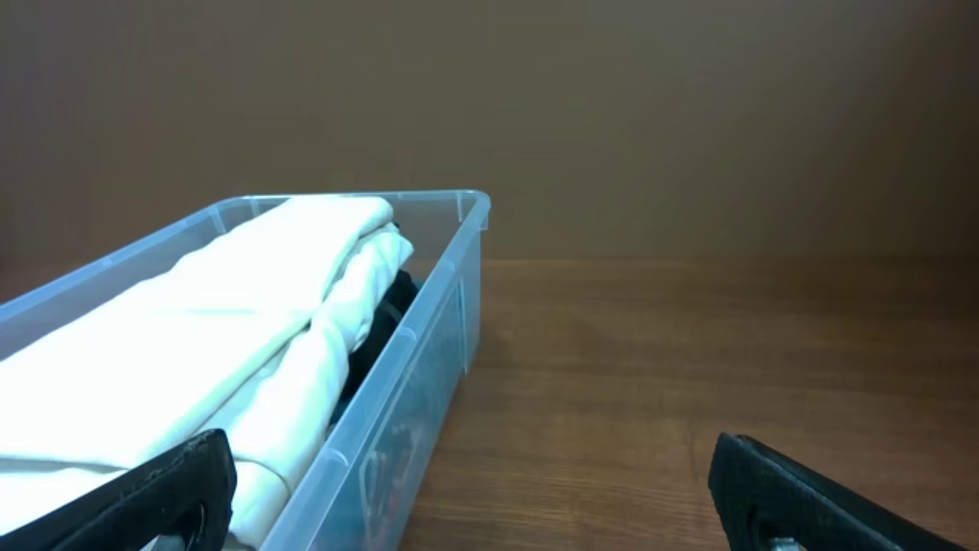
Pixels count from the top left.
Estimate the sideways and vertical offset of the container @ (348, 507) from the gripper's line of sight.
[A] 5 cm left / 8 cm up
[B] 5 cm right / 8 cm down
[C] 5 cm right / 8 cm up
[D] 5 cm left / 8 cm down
[D]
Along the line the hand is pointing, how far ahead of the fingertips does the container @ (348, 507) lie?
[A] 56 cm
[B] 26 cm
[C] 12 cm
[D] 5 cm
[D]
